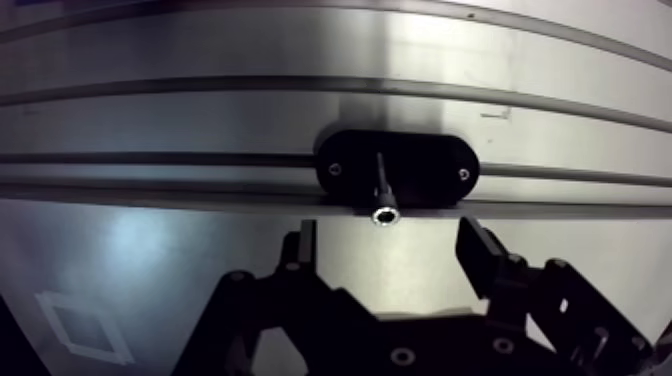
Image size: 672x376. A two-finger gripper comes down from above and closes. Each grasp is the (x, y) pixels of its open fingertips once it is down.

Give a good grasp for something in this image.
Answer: [[347, 186], [407, 177]]

